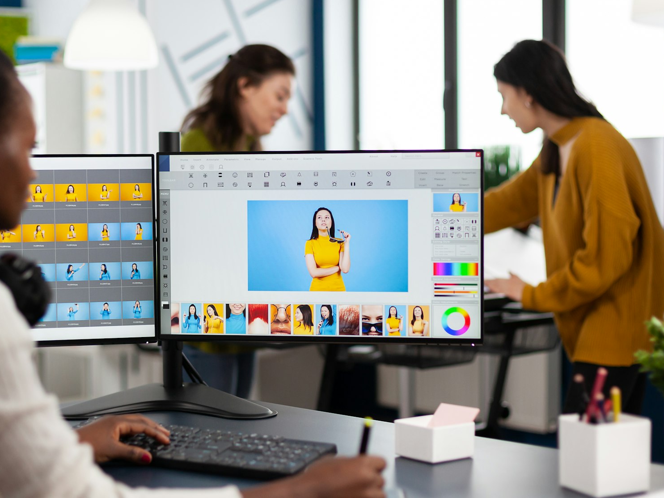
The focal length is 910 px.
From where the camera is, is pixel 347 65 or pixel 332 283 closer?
pixel 332 283

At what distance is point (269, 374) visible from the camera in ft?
14.4

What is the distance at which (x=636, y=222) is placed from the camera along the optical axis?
82.6 inches

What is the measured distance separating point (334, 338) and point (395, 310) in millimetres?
110

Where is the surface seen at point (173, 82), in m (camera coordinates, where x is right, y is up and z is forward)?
(-0.78, 0.82, 4.45)

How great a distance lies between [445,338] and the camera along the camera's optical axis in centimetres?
146

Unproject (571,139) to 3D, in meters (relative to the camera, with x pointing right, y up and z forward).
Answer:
(0.58, 0.27, 2.22)

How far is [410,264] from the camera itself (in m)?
1.46

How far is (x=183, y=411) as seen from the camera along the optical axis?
4.96 feet

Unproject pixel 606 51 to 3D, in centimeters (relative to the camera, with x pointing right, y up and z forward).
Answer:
(115, 83, 383)

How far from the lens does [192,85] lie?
4.51 m

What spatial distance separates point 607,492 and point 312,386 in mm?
3493

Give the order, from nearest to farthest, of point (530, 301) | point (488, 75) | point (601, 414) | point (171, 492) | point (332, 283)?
point (171, 492) → point (601, 414) → point (332, 283) → point (530, 301) → point (488, 75)

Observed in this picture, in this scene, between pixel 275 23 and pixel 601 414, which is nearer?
pixel 601 414

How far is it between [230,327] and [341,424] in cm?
25

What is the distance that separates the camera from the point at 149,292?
153 cm

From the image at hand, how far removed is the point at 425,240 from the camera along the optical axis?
1455 mm

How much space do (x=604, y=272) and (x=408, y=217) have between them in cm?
81

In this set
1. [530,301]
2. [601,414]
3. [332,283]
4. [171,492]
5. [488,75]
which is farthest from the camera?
[488,75]

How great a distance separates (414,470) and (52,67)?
13.2 ft

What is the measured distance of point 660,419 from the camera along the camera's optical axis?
3189mm

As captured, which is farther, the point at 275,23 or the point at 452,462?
the point at 275,23

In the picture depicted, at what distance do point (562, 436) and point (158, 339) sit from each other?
2.38ft
